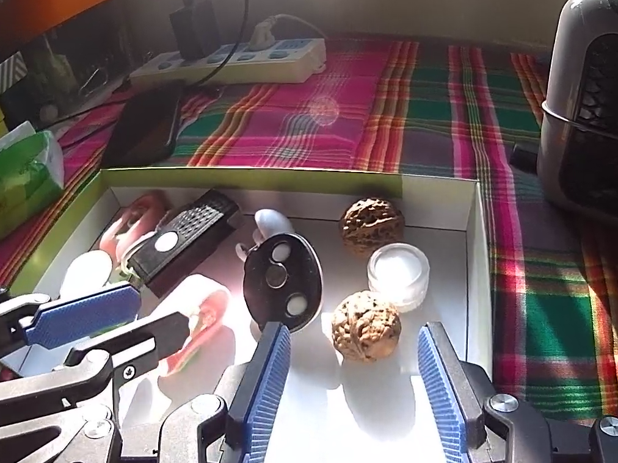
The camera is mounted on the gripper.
**Question:** Given that the small white jar at (397, 271) won't move, must the black oval disc at (283, 283) go left or right to reach it?
**Answer:** right

**Question:** Hey, the place where the walnut at (367, 326) is: how would the black oval disc at (283, 283) have to move to get there, in the camera's left/right, up/down and forward/back? (in cm)
**Answer:** right: 3 cm / down: 1 cm / back: 2 cm

**Question:** In terms of width, is the walnut at (367, 326) smaller than 6.3 cm? Return a boolean.
**Answer:** true

